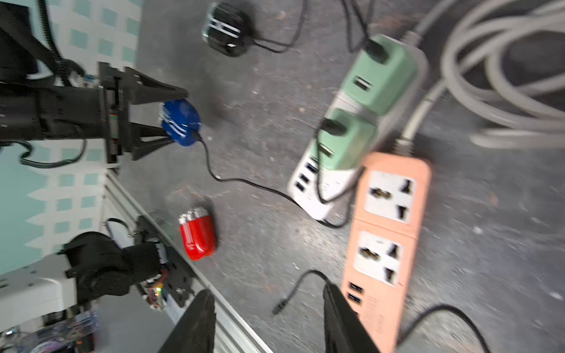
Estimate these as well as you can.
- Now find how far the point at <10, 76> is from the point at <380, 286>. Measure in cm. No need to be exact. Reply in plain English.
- approx 39 centimeters
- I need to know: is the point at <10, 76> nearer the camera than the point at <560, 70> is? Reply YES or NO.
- NO.
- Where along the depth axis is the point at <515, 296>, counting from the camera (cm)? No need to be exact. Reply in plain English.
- About 20 centimeters from the camera.
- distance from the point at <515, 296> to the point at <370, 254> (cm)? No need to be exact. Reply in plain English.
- Roughly 10 centimeters.
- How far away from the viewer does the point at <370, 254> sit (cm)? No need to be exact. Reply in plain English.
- Estimated at 22 centimeters.
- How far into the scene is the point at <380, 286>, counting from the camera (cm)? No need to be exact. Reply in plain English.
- Estimated at 22 centimeters.
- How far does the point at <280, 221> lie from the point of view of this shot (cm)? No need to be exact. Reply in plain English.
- Around 31 centimeters.
